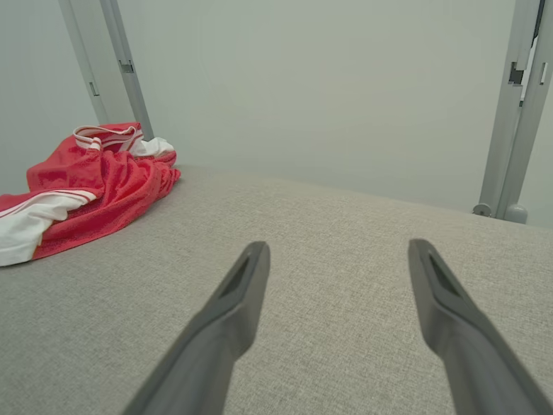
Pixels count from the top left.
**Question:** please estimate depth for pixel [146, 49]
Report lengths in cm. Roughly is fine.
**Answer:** 102

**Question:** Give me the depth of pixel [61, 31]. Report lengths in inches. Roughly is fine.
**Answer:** 36

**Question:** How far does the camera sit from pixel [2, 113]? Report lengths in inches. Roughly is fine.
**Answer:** 34

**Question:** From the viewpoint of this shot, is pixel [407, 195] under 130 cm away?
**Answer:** Yep.

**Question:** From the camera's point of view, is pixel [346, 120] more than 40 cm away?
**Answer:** Yep.

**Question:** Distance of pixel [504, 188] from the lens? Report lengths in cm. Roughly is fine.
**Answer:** 64

